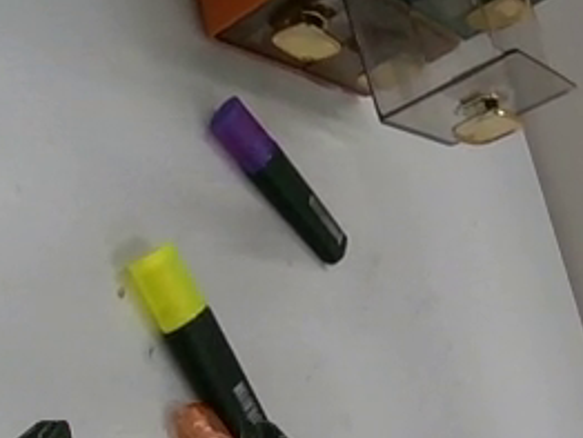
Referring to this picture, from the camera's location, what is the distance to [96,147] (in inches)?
14.71

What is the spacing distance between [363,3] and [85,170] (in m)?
0.17

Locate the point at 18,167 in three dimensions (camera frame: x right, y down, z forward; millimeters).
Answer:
(-105, -20, 333)

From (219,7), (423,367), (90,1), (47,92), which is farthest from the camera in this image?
(423,367)

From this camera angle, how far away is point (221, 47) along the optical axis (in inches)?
19.18

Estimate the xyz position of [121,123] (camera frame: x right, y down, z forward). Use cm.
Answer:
(-7.7, -4.2, 39.3)

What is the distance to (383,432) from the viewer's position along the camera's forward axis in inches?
18.53

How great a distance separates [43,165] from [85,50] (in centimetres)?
7.3

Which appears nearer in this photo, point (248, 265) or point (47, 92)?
point (47, 92)

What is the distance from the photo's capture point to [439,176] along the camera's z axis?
665 mm

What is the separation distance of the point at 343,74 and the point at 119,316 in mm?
264

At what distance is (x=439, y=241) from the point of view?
0.62 m

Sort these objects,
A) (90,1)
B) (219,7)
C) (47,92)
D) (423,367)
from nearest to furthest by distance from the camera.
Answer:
(47,92) → (90,1) → (219,7) → (423,367)

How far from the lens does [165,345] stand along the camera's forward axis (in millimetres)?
358

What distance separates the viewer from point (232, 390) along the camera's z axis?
361 millimetres

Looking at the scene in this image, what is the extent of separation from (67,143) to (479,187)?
438 millimetres

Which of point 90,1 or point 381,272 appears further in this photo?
point 381,272

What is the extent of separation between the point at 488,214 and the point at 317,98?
0.23 metres

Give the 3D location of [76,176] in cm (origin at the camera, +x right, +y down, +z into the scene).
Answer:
(-8.8, -1.7, 35.6)

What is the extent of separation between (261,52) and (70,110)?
16.2 centimetres

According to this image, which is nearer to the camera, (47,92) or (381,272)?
(47,92)

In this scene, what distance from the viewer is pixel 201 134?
0.44 meters

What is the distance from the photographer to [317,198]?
480 mm
